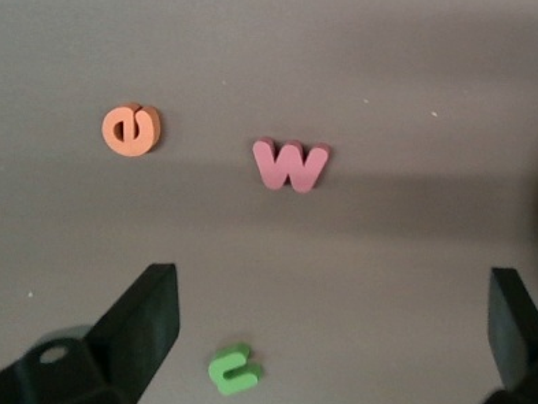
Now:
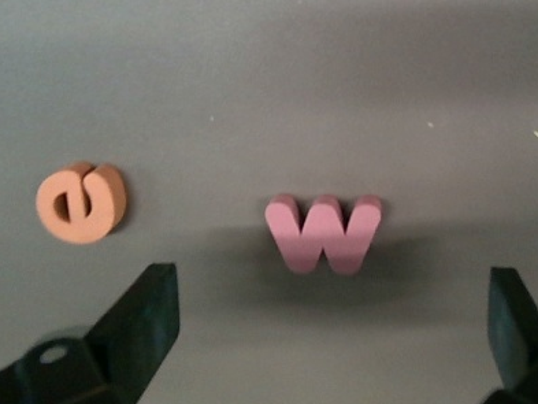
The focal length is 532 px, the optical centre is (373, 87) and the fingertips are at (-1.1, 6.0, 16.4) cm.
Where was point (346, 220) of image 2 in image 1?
[305, 158]
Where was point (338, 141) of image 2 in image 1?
[305, 106]
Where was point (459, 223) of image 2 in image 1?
[378, 168]
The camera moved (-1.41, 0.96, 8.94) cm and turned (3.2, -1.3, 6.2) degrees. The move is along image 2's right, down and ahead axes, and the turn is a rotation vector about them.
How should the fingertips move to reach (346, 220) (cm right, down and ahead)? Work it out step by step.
Match in image 1: (305, 158)
Lens distortion: small
With the camera's turn undone = (305, 158) rotated by (-3.2, 1.3, -6.2) degrees = (326, 195)
Parallax in y = 195 − 220 = -25 px
Pixels from centre = 195 − 87 = 108 px
Depth = (focal length × move down − pixels from centre × move ahead) ÷ parallax = (532 × 0.96 − 108 × 8.94) ÷ (-25) = (510.72 − 965.52) ÷ (-25) = -454.8 ÷ (-25) = 18.2 cm
Right of the camera = (x − centre x) × depth ÷ focal length = (346 − 373) × 18.2 ÷ 532 = -0.9 cm
Down from the camera = (y − centre y) × depth ÷ focal length = (220 − 87) × 18.2 ÷ 532 = 4.5 cm
Offset = (right, down, depth) − fingertips = (-0.9, 4.5, 18.2) − (-1.1, 6.0, 16.4) = (0.2, -1.5, 1.8) cm
Between the fingers? no
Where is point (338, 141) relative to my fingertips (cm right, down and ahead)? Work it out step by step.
Match in image 1: (305, 106)
Lens distortion: small
With the camera's turn undone = (305, 106) rotated by (-3.2, 1.3, -6.2) degrees = (321, 142)
Parallax in x = 321 − 338 = -17 px
Pixels from centre = 321 − 373 = -52 px
Depth = (focal length × move right − pixels from centre × move ahead) ÷ parallax = (532 × (-1.41) − (-52) × 8.94) ÷ (-17) = (-750.12 − (-464.88)) ÷ (-17) = -285.24 ÷ (-17) = 16.8 cm
Right of the camera = (x − centre x) × depth ÷ focal length = (338 − 373) × 16.8 ÷ 532 = -1.1 cm
Down from the camera = (y − centre y) × depth ÷ focal length = (141 − 87) × 16.8 ÷ 532 = 1.7 cm
Offset = (right, down, depth) − fingertips = (-1.1, 1.7, 16.8) − (-1.1, 6.0, 16.4) = (0.0, -4.3, 0.4) cm
Between the fingers? no
